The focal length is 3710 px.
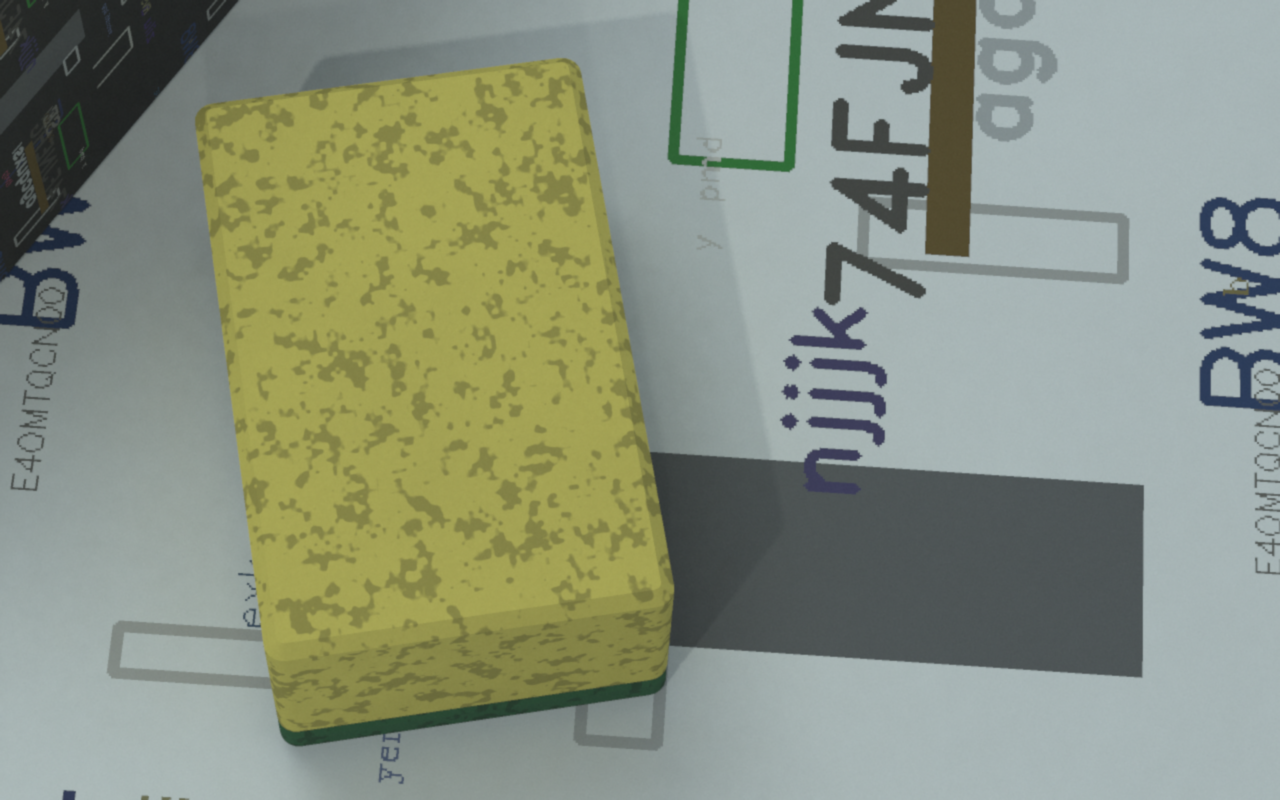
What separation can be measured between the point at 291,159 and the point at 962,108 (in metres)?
0.121

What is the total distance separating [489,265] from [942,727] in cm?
10.1

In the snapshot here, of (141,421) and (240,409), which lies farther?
(141,421)

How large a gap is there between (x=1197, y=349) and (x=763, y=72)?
0.087m

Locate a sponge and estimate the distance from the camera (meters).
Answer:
(434,402), 0.552 meters

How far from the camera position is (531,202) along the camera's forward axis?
1.858 feet

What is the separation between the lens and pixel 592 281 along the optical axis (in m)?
0.561

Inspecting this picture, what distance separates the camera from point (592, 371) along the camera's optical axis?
1.820 feet

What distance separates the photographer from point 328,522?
21.41 inches

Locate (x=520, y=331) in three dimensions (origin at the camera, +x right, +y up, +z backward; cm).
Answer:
(-1.8, 1.0, -55.7)

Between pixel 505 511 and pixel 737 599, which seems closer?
pixel 505 511

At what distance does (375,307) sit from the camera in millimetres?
558

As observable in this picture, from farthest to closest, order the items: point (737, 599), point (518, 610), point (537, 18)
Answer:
point (537, 18), point (737, 599), point (518, 610)

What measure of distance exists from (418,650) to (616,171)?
0.108 meters

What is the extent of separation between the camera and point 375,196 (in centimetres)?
56.6

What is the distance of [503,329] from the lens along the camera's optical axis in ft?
1.829

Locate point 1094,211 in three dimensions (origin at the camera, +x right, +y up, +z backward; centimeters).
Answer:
(7.5, 3.1, -61.4)

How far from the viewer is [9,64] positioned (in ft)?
1.837
